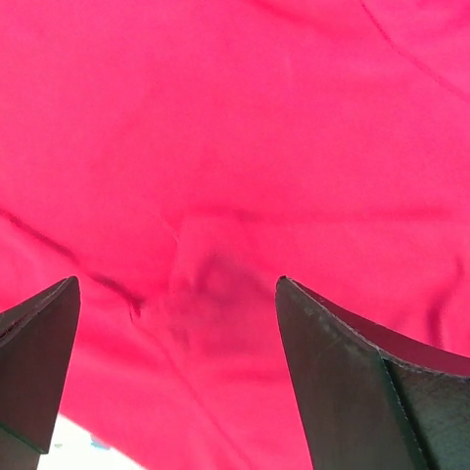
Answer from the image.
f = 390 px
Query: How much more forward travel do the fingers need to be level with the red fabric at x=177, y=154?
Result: Around 3.9 inches
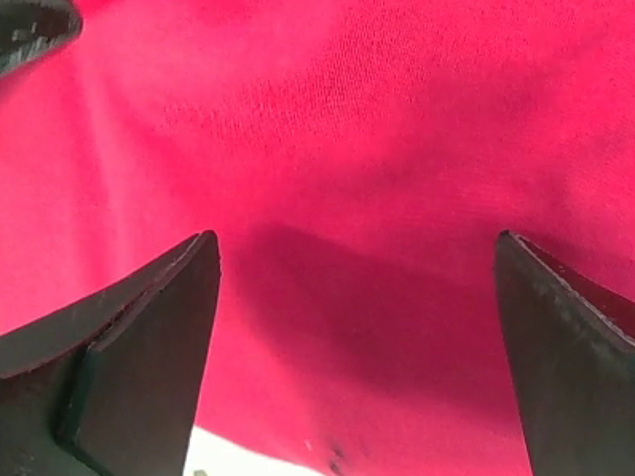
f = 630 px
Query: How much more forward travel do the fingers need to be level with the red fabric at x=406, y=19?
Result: Around 1.2 inches
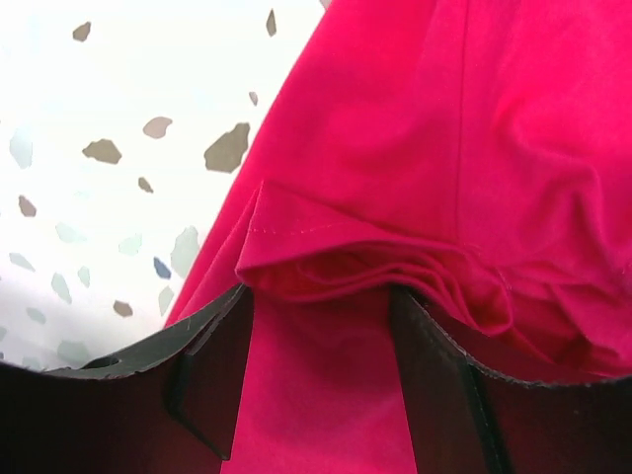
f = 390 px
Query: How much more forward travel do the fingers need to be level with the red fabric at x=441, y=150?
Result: Around 0.9 inches
